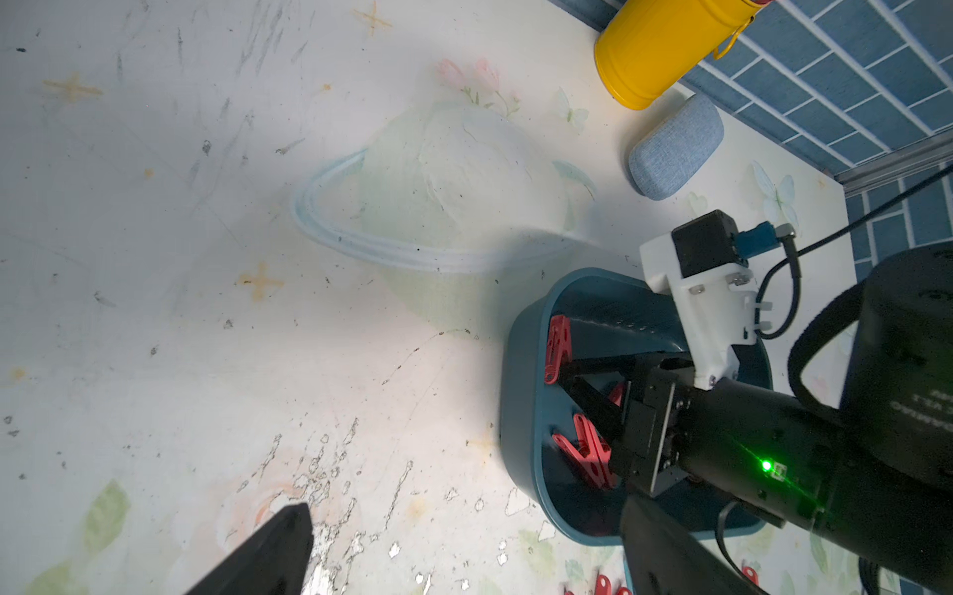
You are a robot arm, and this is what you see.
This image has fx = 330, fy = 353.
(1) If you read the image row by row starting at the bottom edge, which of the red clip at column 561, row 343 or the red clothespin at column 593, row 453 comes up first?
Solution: the red clothespin
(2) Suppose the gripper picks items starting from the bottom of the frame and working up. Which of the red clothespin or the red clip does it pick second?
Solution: the red clip
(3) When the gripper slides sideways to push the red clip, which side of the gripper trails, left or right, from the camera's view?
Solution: left
